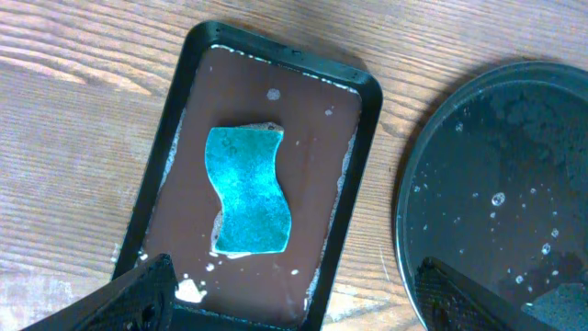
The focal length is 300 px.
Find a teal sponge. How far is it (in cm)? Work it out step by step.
Position in the image: (248, 191)
Opposite edges: (242, 126), (253, 253)
Size in pixels = √((253 − 242)² + (253 − 126)²) = 127 px
True size ≈ 11.6 cm
Depth = focal length × true size ÷ size in pixels = 300 × 11.6 ÷ 127 = 27.4 cm
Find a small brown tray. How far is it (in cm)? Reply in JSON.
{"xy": [316, 184], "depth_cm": 31.0}
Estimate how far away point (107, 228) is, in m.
0.284
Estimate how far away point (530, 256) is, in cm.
34.3
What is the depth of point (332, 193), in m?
0.312
